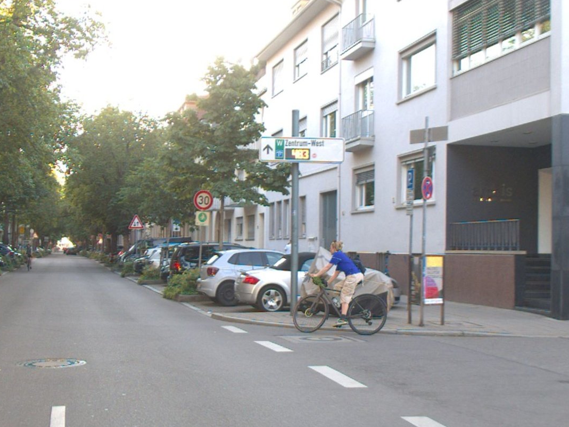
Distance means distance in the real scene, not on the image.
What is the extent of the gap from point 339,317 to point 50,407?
8025mm

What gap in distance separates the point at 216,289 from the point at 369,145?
29.1ft

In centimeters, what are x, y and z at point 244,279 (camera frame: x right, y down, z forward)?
(-96, 149, 2043)

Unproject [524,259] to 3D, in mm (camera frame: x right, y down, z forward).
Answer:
(5400, 983, 19849)

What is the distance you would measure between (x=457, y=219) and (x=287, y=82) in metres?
18.6

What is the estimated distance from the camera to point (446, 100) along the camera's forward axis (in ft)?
77.3

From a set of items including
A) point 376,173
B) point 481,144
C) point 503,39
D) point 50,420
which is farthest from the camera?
point 376,173

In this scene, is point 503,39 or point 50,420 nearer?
point 50,420

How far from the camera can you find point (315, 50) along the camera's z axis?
36.0 metres

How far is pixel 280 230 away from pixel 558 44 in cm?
2416

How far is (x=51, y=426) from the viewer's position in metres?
7.05

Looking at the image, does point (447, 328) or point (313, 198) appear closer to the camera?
point (447, 328)

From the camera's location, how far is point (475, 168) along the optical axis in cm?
2346

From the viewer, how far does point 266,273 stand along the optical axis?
20.1m

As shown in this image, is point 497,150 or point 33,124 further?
point 33,124

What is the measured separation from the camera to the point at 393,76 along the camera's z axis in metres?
27.3

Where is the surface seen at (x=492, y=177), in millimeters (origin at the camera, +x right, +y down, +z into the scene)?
(5572, -913, 23626)

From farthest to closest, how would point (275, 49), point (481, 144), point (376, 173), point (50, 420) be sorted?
point (275, 49) > point (376, 173) > point (481, 144) > point (50, 420)

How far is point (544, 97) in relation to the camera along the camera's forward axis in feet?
62.0

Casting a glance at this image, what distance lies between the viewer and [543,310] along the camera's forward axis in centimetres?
1887

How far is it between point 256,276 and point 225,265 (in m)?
2.51

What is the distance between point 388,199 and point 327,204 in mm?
7217

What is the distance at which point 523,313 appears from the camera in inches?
759
